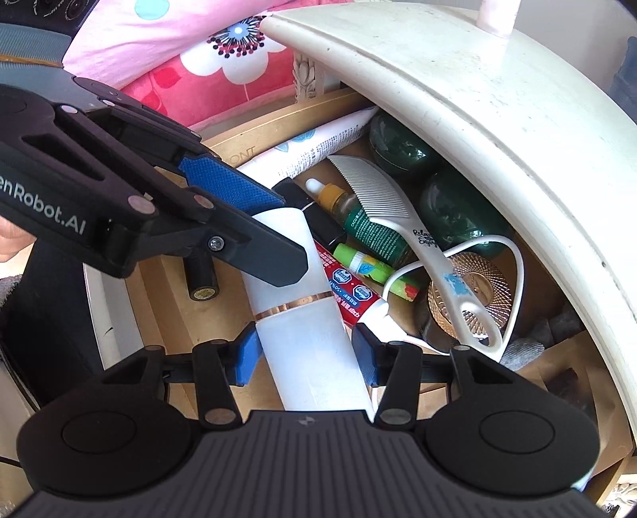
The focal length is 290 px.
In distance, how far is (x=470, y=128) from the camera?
11.9cm

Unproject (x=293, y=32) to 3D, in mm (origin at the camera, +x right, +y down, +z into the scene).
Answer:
(-12, -186, 188)

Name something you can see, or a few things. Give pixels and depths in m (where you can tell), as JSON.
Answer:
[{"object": "white cable", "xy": [519, 271]}, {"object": "gold disc", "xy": [483, 284], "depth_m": 0.158}, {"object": "red toothpaste tube", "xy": [346, 291], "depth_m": 0.180}]

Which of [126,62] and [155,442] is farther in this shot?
[126,62]

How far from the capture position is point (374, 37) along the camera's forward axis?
0.551 feet

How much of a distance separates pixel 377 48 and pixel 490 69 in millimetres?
89

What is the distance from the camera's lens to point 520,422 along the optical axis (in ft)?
0.15

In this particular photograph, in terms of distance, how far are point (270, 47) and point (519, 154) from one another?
593 mm

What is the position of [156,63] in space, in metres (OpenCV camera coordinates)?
(-0.256, -0.332, 0.367)

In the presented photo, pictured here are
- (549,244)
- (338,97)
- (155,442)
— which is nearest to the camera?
(155,442)

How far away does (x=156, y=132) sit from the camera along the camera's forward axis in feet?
0.38

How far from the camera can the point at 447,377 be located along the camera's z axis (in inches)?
3.20

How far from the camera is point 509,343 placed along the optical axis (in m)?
0.17

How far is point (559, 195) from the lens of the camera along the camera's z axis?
0.317 ft

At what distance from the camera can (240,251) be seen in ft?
0.32

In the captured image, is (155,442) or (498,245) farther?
(498,245)

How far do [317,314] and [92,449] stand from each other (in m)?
0.09

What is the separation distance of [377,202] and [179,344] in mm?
168
